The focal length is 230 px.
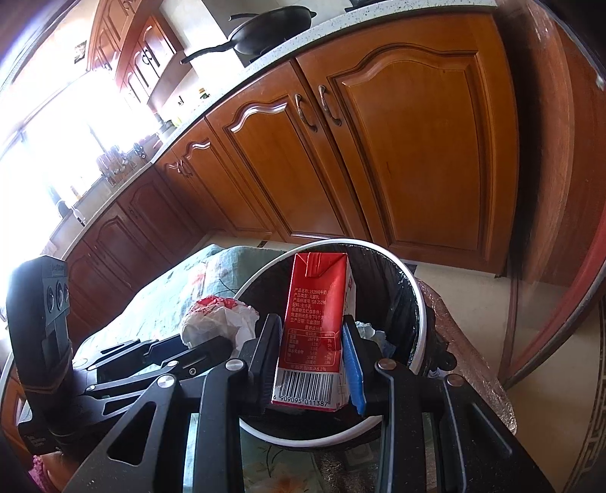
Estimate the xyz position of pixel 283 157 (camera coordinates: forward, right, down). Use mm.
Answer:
(666, -76, -312)

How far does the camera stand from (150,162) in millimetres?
1185

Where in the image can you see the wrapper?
[215,322]

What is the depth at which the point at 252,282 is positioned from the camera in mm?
257

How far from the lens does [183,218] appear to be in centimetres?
145.2

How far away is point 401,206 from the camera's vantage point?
0.585 metres

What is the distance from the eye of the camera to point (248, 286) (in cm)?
25.4

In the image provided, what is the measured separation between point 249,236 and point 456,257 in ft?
3.271

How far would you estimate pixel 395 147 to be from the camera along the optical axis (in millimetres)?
462

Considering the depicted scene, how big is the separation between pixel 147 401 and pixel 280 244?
1.053m

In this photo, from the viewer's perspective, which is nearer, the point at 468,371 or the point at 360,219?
the point at 468,371

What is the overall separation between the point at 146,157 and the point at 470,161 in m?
2.068

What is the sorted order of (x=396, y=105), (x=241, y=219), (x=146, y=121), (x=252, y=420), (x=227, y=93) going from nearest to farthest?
1. (x=252, y=420)
2. (x=396, y=105)
3. (x=227, y=93)
4. (x=241, y=219)
5. (x=146, y=121)

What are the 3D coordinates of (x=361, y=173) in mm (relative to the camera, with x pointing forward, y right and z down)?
(571, 140, -227)

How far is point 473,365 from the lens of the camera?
1.028 ft

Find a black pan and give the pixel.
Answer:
(273, 30)

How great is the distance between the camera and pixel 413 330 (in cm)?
17.9

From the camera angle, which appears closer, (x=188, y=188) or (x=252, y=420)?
(x=252, y=420)

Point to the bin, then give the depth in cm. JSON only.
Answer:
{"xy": [416, 303], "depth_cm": 15.8}

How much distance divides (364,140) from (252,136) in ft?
1.186
